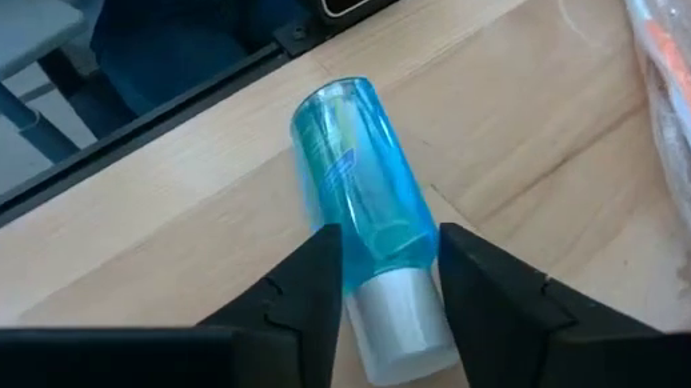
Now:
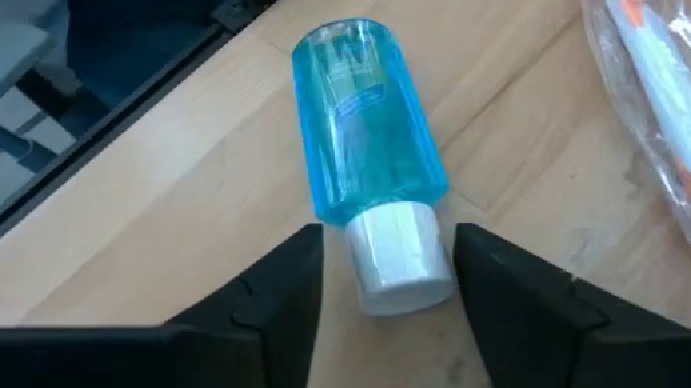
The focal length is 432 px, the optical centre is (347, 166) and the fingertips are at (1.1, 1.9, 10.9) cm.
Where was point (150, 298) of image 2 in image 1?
[154, 311]
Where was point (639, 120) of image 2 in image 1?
out of view
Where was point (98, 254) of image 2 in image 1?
[107, 262]
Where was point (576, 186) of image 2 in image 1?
[629, 272]
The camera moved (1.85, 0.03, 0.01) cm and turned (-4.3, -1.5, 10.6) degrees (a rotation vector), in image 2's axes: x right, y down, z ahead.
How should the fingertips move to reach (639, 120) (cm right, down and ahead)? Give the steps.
Same point in image 1: out of view, so can't triangulate
Depth ≈ 10.3 cm
Right of the camera = (x − centre x) × depth / focal length = (639 − 347) × 10.3 / 432 = 7.0 cm
Down from the camera = (y − centre y) × depth / focal length = (120 − 166) × 10.3 / 432 = -1.1 cm
Offset = (right, down, depth) − fingertips = (7.0, -1.1, 10.3) − (1.1, 1.9, 10.9) = (5.9, -3.0, -0.6) cm
Would closing now pinch that exact spot? no
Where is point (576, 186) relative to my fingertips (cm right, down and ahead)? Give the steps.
Same point in image 1: (629, 272)
Lens distortion: small
With the camera's turn undone = (629, 272) rotated by (4.3, 1.5, -10.6) degrees = (654, 185)
Shift in x = 654 − 576 = 78 px
Pixels from centre = 654 − 347 = 307 px
Depth = (focal length × move right − pixels from centre × move ahead) / shift = (432 × 1.85 − 307 × 0.01) / 78 = (799.2 − 3.07) / 78 = 796.13 / 78 = 10.2 cm
Right of the camera = (x − centre x) × depth / focal length = (576 − 347) × 10.2 / 432 = 5.4 cm
Down from the camera = (y − centre y) × depth / focal length = (186 − 166) × 10.2 / 432 = 0.5 cm
Offset = (right, down, depth) − fingertips = (5.4, 0.5, 10.2) − (1.1, 1.9, 10.9) = (4.3, -1.4, -0.7) cm
Would closing now pinch that exact spot? maybe
